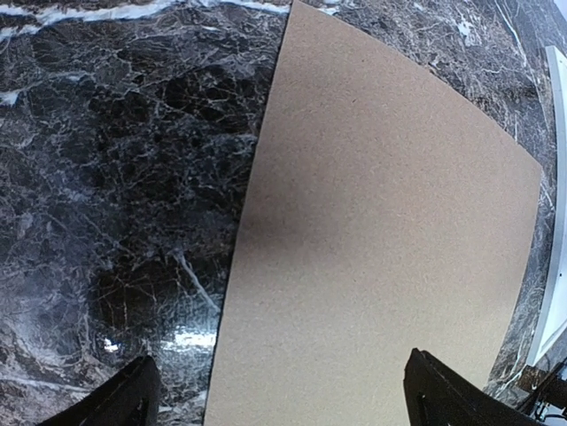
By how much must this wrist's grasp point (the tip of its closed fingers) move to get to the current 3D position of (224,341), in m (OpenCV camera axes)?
(-0.027, 0.006, 0.042)

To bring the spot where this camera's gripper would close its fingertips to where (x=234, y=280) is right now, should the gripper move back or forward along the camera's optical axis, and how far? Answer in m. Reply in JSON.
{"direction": "forward", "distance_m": 0.040}

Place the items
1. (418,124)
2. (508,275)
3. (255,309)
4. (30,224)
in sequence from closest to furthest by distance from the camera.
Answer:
(30,224) < (255,309) < (418,124) < (508,275)

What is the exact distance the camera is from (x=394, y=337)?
0.174m

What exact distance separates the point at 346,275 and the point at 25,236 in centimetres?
15.5

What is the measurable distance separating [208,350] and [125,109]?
11.3 cm

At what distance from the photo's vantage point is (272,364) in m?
0.145

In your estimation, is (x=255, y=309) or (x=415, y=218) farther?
(x=415, y=218)

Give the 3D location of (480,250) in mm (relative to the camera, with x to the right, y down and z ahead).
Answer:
(160, 29, 200)

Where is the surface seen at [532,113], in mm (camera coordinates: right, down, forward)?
(267, -104, 224)

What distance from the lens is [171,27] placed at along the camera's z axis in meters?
0.110

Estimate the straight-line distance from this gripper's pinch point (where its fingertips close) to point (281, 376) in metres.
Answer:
0.065

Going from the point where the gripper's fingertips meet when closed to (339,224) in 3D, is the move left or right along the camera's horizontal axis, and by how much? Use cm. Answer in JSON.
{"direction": "right", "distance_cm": 2.9}

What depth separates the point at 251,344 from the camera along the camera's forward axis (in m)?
0.139

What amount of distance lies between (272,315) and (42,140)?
13.1 centimetres

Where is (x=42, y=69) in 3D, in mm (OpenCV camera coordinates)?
(-99, -61, 92)

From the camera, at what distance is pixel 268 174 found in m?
0.133

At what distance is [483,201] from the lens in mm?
194

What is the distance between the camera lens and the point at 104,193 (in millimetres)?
109

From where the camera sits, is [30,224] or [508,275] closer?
[30,224]

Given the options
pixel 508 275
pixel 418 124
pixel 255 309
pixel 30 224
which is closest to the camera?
pixel 30 224

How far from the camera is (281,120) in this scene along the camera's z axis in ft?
0.432

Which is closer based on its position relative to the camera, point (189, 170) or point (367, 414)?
point (189, 170)

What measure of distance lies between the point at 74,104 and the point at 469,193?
238mm

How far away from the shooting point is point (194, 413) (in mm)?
133

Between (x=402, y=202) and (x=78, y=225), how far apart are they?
0.163m

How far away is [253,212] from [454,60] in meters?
0.178
